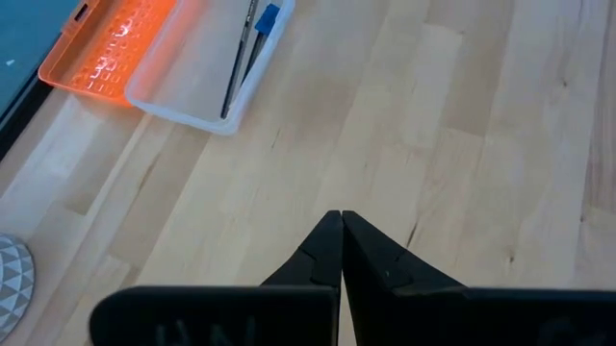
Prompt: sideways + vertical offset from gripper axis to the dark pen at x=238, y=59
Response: left by 0.101 meters; up by 0.061 meters

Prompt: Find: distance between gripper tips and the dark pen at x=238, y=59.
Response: 0.334 meters

